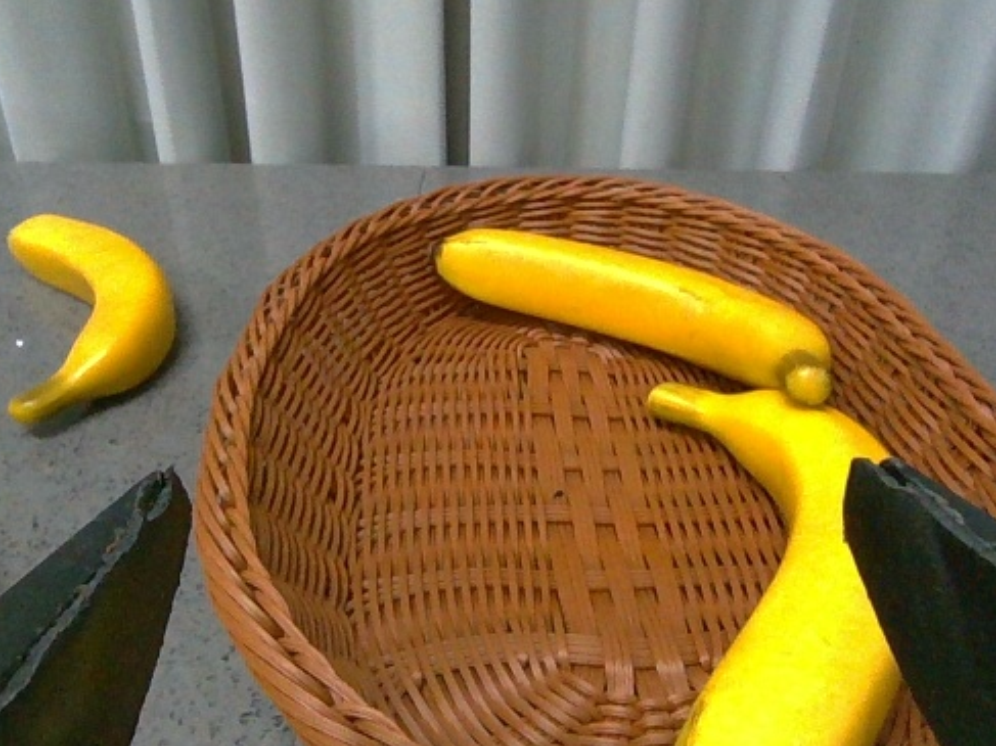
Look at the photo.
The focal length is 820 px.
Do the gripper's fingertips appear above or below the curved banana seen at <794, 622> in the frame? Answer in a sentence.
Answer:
The gripper's fingertips appear above the curved banana seen at <794, 622> in the frame.
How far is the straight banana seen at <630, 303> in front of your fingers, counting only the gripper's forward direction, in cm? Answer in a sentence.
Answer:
Projected onto the approach axis, the distance from the fingertips to the straight banana seen at <630, 303> comes to 24.2cm.
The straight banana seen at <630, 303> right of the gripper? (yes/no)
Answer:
Yes.
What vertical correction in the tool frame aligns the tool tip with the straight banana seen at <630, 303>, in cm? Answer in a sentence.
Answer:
For the arm to point straight at the straight banana seen at <630, 303>, its up/down shift in the gripper frame is 11.5cm down.
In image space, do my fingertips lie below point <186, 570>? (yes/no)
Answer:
No.
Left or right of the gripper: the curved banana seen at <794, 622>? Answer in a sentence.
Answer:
The side of the gripper that the curved banana seen at <794, 622> is on is the right.
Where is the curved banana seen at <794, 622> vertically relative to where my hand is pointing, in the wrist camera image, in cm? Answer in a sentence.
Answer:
The gripper's vertical error to the curved banana seen at <794, 622>, expressed in its own frame, is 11.2cm down.
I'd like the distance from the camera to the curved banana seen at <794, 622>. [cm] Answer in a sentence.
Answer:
The curved banana seen at <794, 622> appears at a camera distance of 21.6cm.
